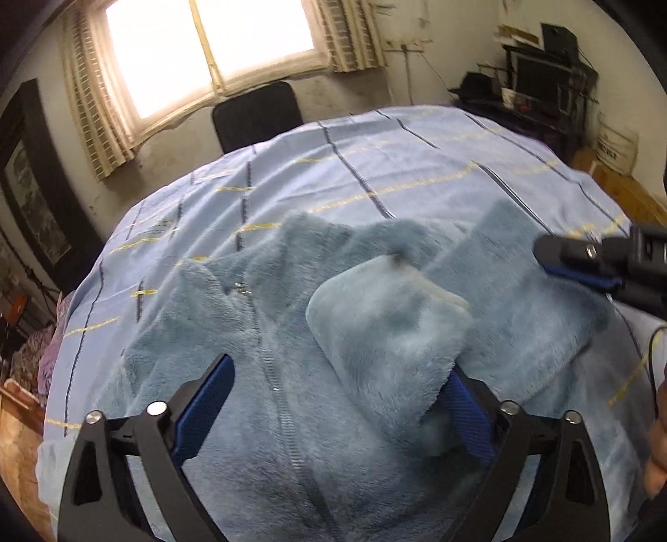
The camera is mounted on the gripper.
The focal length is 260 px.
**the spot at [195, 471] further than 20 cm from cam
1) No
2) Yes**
1)

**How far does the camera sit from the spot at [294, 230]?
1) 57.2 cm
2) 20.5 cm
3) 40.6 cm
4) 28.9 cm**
2)

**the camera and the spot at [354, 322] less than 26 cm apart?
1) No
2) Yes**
2)

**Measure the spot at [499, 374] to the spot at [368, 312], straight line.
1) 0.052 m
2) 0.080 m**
2)

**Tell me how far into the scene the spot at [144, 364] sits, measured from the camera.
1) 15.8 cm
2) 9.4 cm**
1)

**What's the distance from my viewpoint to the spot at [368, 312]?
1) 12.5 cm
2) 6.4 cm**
1)

